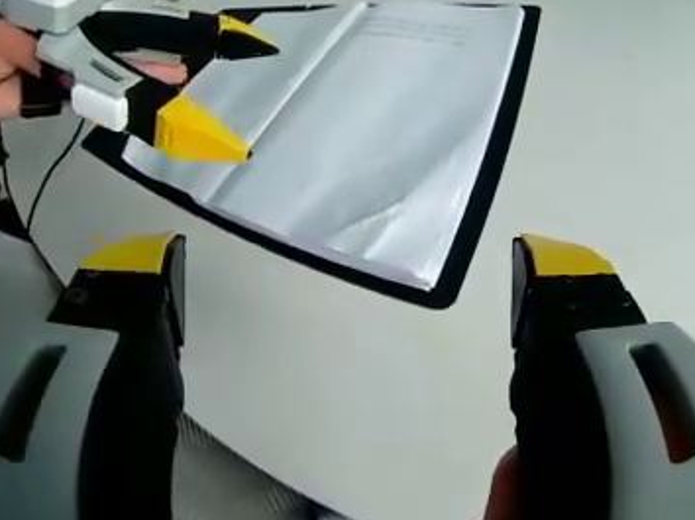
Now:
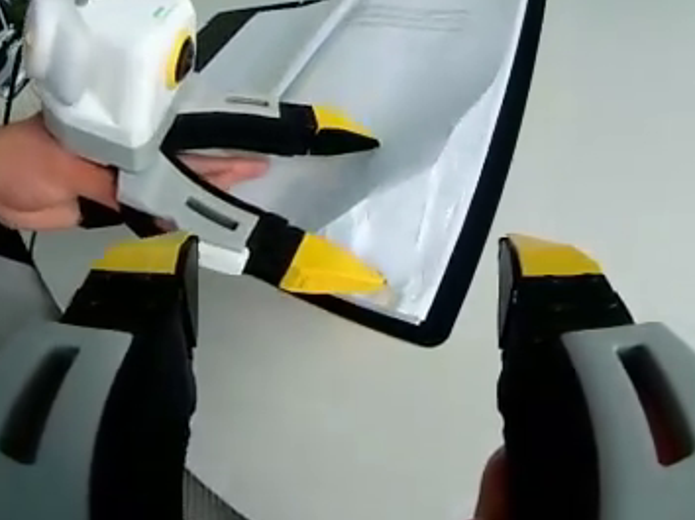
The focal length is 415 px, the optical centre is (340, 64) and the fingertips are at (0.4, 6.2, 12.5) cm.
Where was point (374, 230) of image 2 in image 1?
[381, 219]
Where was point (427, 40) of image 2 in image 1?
[431, 52]
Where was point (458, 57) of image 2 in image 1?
[460, 70]
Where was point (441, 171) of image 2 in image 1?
[442, 172]
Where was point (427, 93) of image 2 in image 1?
[431, 100]
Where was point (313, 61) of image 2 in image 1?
[323, 65]
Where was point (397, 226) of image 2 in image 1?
[403, 217]
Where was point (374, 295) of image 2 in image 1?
[383, 267]
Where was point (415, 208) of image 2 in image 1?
[419, 203]
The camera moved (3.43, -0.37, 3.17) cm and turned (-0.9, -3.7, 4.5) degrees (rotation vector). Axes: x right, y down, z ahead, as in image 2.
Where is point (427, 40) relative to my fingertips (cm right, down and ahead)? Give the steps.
Match in image 1: (431, 52)
Lens distortion: small
With the camera's turn undone = (431, 52) rotated by (0.9, 3.7, -4.5) degrees = (458, 37)
Disparity in x = 458 - 427 = 31 px
Pixels from centre = 458 - 340 = 118 px
Depth = (focal length · move right - pixels from centre · move ahead) / disparity = (415 · 3.43 - 118 · 3.17) / 31 = (1423.45 - 374.06) / 31 = 1049.39 / 31 = 33.9 cm
Right of the camera = (x - centre x) · depth / focal length = (427 - 340) · 33.9 / 415 = 7.1 cm
Down from the camera = (y - centre y) · depth / focal length = (40 - 64) · 33.9 / 415 = -2.0 cm
Offset = (right, down, depth) - fingertips = (7.1, -2.0, 33.9) - (0.4, 6.2, 12.5) = (6.7, -8.2, 21.4) cm
Between the fingers? no
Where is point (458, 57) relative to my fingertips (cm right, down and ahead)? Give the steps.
Match in image 1: (460, 70)
Lens distortion: small
With the camera's turn undone = (460, 70) rotated by (0.9, 3.7, -4.5) degrees = (489, 53)
Disparity in x = 489 - 458 = 31 px
Pixels from centre = 489 - 340 = 149 px
Depth = (focal length · move right - pixels from centre · move ahead) / disparity = (415 · 3.43 - 149 · 3.17) / 31 = (1423.45 - 472.33) / 31 = 951.12 / 31 = 30.7 cm
Right of the camera ≈ 9.0 cm
Down from the camera ≈ -0.5 cm
Offset = (right, down, depth) - fingertips = (9.0, -0.5, 30.7) - (0.4, 6.2, 12.5) = (8.6, -6.7, 18.2) cm
Between the fingers? no
